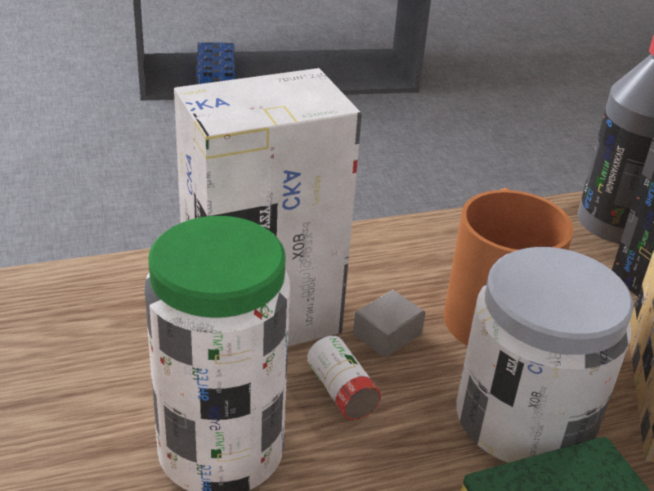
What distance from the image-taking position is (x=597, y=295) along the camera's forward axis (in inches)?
19.07

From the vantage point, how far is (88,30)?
247.4cm

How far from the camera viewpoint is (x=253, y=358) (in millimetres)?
431

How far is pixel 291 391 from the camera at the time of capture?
559mm

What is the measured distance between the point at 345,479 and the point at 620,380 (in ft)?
0.668

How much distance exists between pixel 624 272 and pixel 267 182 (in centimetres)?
30.2

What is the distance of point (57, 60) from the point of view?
2314mm

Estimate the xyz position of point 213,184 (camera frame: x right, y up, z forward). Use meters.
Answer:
(-0.063, 0.034, 0.493)

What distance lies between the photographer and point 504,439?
50.7 centimetres

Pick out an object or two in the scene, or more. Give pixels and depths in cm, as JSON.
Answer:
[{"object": "jar", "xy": [218, 352], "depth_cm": 42.2}, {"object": "block", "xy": [388, 322], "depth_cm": 58.3}]

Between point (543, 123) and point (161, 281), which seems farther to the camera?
point (543, 123)

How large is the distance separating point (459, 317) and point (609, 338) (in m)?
0.145

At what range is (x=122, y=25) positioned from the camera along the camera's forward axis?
8.250ft

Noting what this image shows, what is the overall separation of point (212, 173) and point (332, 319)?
6.00 inches

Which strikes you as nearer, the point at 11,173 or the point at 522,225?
the point at 522,225

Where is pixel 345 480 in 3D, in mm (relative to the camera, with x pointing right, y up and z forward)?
(10, -133, 505)

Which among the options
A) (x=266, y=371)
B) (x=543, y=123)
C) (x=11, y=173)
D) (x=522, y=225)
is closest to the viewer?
(x=266, y=371)

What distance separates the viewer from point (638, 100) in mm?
650
